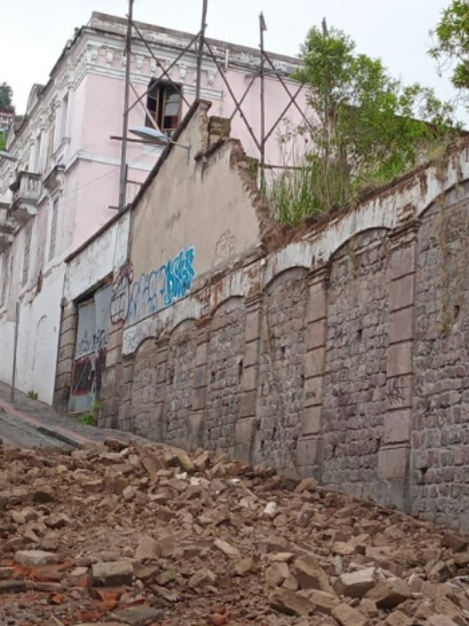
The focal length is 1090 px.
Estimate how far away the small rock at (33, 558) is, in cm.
855.5
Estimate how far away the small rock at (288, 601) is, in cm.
749.2
